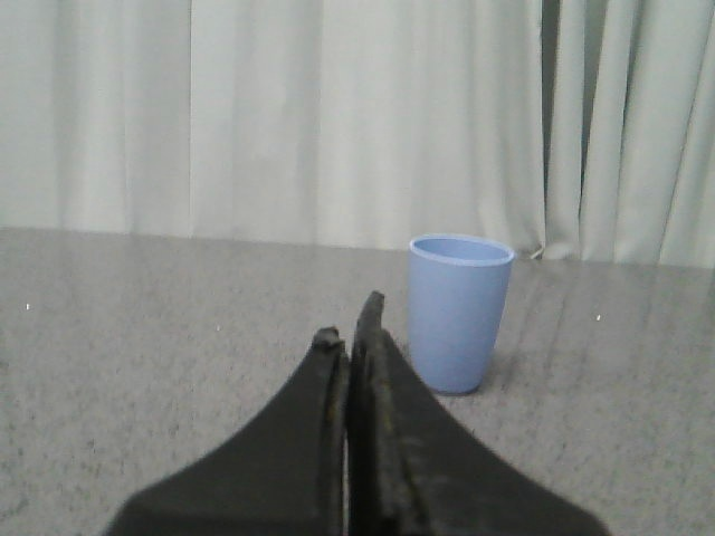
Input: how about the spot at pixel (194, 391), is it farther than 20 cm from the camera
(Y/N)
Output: Y
